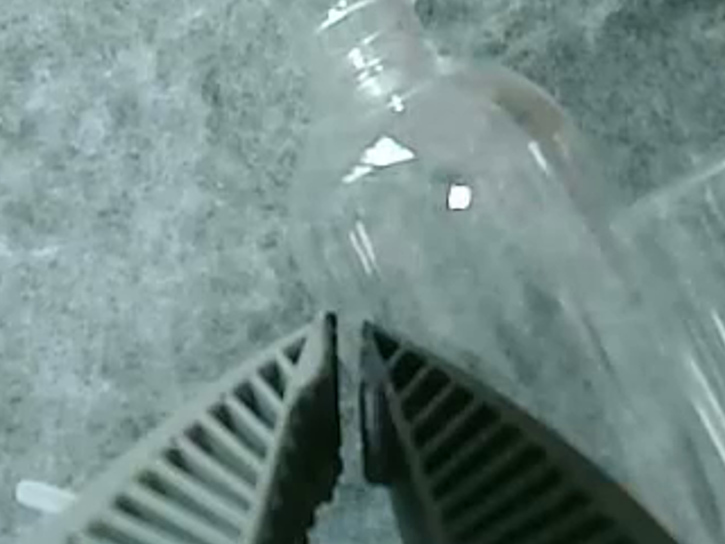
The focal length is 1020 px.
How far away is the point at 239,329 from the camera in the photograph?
162mm

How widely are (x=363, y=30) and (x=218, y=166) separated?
33mm

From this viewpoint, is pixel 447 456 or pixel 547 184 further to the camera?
pixel 547 184

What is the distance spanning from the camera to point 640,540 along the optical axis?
3.70 inches

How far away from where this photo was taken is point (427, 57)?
16.7 centimetres

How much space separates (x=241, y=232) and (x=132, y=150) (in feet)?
0.07

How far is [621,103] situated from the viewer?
0.17 meters

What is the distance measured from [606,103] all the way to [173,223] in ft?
0.25

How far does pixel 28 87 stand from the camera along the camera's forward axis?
170 millimetres

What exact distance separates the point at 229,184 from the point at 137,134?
0.056 ft

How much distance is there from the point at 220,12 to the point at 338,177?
0.04 m

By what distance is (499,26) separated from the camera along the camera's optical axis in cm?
17.2

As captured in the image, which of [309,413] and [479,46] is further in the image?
[479,46]

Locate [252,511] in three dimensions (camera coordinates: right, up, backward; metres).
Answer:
(-0.010, -0.023, -0.101)

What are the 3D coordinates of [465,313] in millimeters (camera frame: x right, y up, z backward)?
(16, -7, -158)

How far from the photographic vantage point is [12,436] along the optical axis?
0.16m

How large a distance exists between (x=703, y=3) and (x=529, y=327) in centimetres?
6.9

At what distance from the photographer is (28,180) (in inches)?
6.57

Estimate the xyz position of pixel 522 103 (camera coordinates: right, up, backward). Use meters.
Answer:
(0.026, 0.028, -0.167)

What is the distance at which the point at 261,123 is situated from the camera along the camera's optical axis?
6.63 inches
